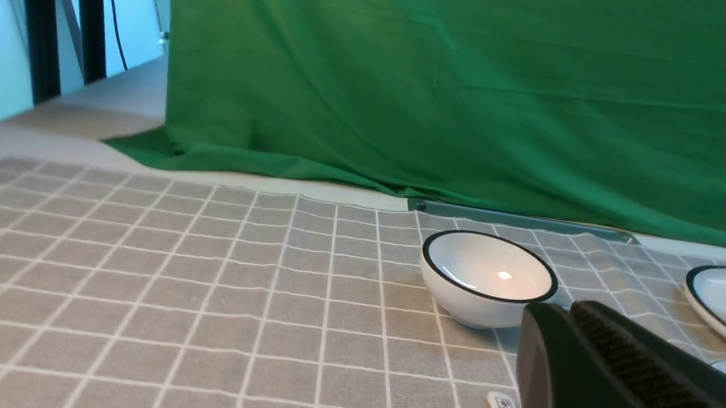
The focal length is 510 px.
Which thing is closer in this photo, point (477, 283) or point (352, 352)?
point (352, 352)

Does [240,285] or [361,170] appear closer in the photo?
[240,285]

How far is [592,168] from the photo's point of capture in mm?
663

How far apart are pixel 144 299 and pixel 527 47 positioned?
49.1 centimetres

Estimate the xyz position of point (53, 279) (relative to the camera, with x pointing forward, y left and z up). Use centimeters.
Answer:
(40.2, 24.3, -5.4)

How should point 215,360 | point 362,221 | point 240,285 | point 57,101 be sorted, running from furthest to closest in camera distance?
point 57,101 → point 362,221 → point 240,285 → point 215,360

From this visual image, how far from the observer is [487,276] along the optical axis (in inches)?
18.32

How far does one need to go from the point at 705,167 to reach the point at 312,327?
56.4cm

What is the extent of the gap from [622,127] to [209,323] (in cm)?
54.2

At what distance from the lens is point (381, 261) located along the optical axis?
0.51 metres

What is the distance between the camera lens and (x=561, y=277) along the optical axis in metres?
0.54

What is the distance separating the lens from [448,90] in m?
0.62

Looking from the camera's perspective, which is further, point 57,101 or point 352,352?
point 57,101

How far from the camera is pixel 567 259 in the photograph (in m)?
0.58

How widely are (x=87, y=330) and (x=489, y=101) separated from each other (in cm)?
48.9

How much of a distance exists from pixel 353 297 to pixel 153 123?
1.540 ft

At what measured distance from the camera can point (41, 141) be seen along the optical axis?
63.4cm

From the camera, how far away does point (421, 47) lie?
0.60 metres

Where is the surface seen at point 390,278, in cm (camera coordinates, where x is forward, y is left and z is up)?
(48.3, -2.4, -6.4)

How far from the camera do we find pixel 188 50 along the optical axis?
1.991 feet

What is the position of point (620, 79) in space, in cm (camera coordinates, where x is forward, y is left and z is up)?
(61.9, -30.7, 15.7)

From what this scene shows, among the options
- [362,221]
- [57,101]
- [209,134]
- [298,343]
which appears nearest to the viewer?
[298,343]

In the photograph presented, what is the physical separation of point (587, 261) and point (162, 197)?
0.48 m
